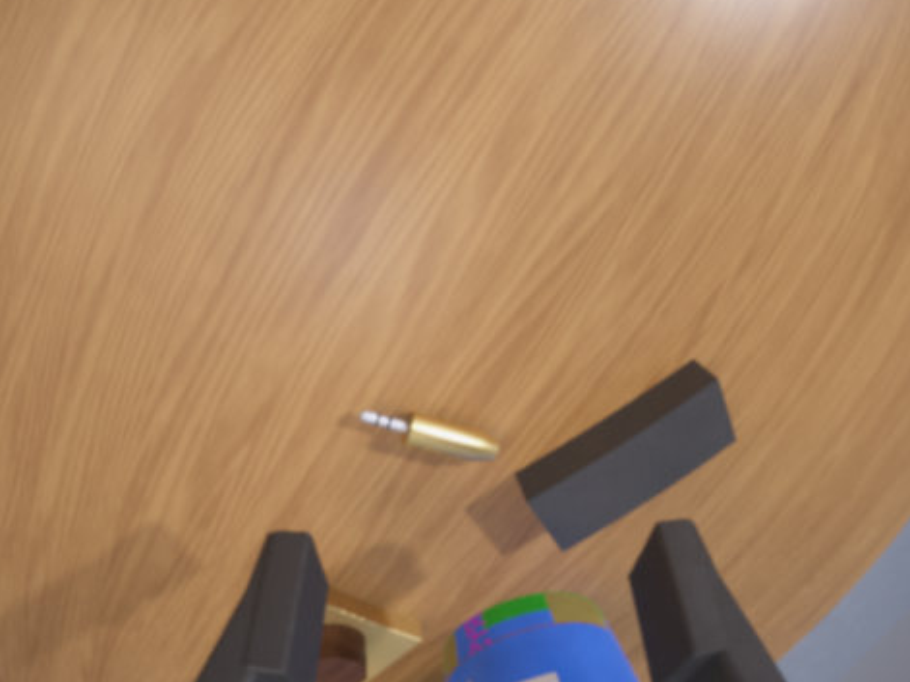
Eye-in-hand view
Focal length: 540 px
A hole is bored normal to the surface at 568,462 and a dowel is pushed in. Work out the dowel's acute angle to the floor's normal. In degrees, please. 89
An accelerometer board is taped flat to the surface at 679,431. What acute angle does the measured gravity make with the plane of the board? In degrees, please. 90
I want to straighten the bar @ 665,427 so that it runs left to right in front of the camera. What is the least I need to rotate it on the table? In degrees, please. 31
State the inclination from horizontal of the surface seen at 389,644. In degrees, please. 0
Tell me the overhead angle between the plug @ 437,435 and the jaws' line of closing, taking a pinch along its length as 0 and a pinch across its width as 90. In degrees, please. 23
